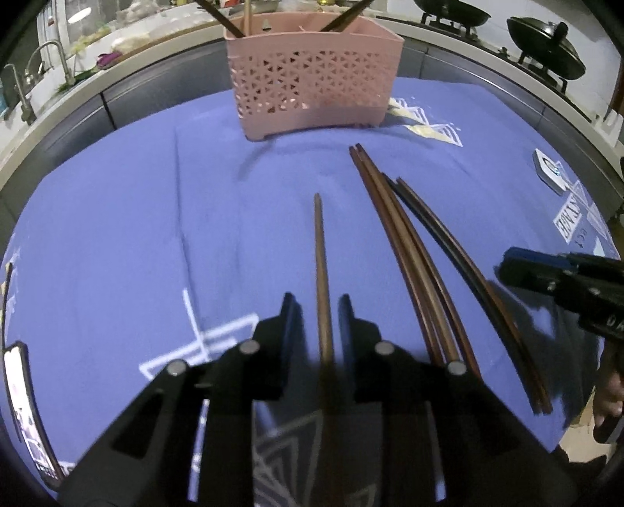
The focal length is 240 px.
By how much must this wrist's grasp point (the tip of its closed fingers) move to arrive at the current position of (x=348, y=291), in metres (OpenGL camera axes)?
(0.019, 0.009, -0.006)

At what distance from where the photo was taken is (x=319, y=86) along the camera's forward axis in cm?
18.0

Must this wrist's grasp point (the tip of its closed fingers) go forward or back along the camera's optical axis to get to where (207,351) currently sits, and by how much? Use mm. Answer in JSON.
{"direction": "back", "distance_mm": 19}

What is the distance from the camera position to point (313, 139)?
0.211 m

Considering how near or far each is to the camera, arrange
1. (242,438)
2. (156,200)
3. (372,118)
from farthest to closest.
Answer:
(372,118) > (156,200) > (242,438)

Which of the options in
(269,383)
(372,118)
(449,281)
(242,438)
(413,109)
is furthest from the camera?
(413,109)

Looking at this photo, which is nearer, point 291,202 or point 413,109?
point 291,202

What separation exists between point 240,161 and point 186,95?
49.2 cm

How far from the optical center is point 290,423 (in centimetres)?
9.8

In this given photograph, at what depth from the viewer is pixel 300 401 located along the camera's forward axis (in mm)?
104

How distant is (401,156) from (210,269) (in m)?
0.188

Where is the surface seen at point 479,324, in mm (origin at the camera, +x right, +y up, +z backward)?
(108, -51, -126)

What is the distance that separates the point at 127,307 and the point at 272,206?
125mm

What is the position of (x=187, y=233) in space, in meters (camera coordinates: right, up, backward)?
(-0.090, 0.010, -0.150)

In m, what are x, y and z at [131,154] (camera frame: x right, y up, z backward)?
(-0.223, 0.111, -0.210)

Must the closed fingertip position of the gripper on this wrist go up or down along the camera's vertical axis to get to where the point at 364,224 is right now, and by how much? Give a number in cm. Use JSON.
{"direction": "up", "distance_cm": 5.0}

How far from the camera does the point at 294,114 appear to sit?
0.199 metres

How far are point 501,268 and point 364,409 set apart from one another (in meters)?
0.118

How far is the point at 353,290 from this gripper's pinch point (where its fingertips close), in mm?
24

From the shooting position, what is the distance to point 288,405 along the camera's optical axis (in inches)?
4.05

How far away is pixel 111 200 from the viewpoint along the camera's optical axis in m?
0.168

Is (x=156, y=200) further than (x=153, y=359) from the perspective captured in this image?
Yes

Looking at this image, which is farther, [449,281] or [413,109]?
[413,109]

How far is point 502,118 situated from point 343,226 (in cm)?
46.5

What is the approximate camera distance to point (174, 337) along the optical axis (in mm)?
114

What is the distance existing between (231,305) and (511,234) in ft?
0.760

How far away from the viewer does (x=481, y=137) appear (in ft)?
0.841
